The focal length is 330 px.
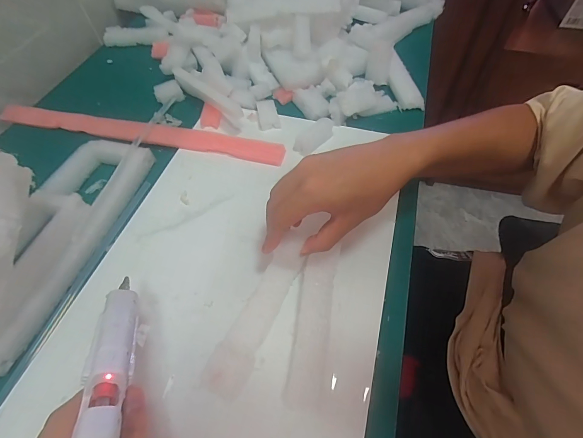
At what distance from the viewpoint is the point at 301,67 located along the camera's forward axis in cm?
50.6

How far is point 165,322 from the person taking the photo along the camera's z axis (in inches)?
12.79

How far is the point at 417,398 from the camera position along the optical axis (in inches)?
18.70

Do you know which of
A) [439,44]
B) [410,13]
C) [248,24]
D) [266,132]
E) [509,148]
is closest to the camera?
[509,148]

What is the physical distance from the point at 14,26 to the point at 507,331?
80.6 centimetres

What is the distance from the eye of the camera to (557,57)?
87.8cm

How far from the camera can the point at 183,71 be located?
0.507 m

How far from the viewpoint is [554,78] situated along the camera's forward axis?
91.5 centimetres

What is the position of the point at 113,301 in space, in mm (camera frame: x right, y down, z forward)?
(-135, 62, 257)

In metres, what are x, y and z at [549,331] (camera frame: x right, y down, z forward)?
(0.234, 0.102, 0.291)

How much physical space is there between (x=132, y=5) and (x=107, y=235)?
536 mm

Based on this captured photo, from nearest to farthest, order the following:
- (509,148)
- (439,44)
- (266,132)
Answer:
(509,148) < (266,132) < (439,44)

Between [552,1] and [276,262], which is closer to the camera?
[276,262]

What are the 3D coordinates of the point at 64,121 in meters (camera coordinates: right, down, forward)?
(-0.331, -0.143, 0.488)

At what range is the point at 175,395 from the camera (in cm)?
28.6

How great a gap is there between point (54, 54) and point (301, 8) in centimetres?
42.5

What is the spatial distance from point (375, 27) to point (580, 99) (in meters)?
0.376

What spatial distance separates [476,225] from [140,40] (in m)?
1.230

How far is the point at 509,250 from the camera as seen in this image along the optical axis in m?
0.490

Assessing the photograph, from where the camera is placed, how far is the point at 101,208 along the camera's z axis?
0.389 metres

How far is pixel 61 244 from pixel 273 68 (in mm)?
384

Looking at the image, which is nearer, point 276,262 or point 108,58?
point 276,262

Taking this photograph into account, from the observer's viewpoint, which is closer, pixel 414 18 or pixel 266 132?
pixel 266 132
